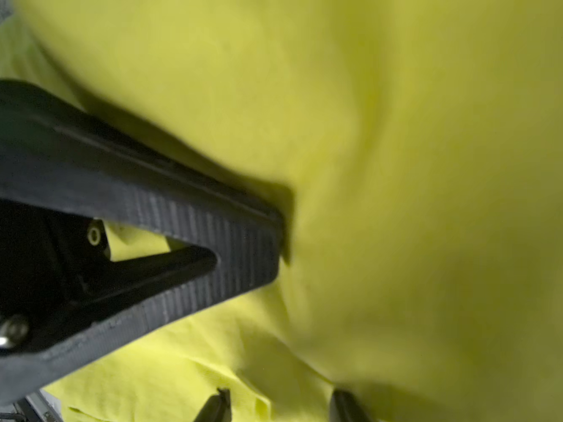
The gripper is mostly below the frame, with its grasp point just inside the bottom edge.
I'm trying to aim at the yellow cloth at (449, 138) — tell me the sideways and up/down shift. (Unit: inches) -> 1.3 inches to the right, 3.2 inches up.
What's the distance from my viewpoint to the yellow cloth at (449, 138) in inches? -> 2.2 inches.
